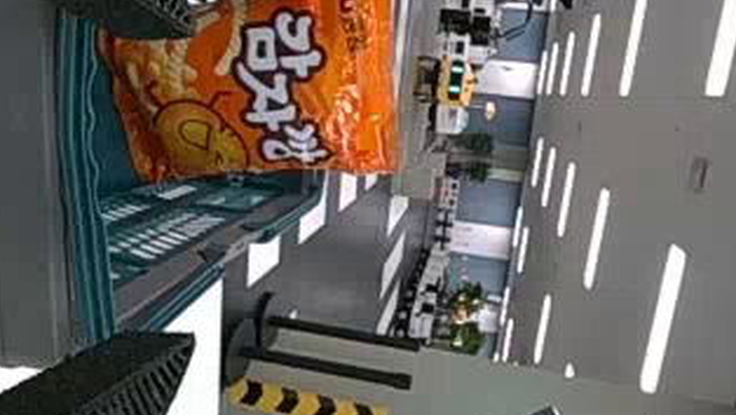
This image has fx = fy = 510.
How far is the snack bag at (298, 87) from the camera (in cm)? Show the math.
True size: about 22.2 cm
Opposite edges: (128, 133), (391, 62)
Size in pixels = sqrt((391 - 128)^2 + (133 - 62)^2) = 272 px
Depth = focal length * true size / size in pixels = 510 * 22.2 / 272 = 41.6 cm
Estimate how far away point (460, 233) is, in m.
12.36
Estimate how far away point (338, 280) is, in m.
4.53
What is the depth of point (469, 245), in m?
12.31
